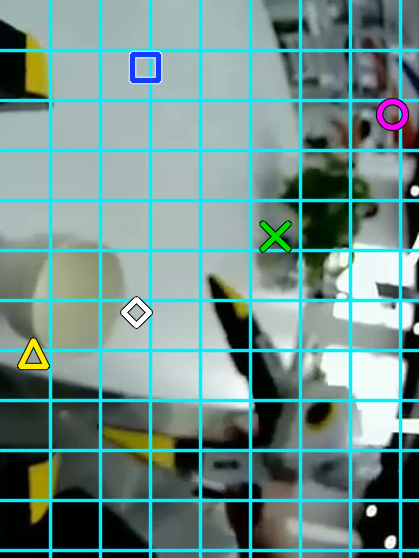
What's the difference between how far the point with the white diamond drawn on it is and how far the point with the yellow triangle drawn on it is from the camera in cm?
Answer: 14.2 centimeters
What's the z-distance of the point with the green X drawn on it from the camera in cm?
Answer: 92.5 centimeters
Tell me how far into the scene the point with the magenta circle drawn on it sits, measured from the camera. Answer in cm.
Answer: 422.2 centimeters
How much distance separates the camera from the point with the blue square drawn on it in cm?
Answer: 32.7 centimeters
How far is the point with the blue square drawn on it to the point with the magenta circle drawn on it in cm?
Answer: 579.8 centimeters
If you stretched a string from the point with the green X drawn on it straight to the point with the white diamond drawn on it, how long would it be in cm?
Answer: 62.9 centimeters
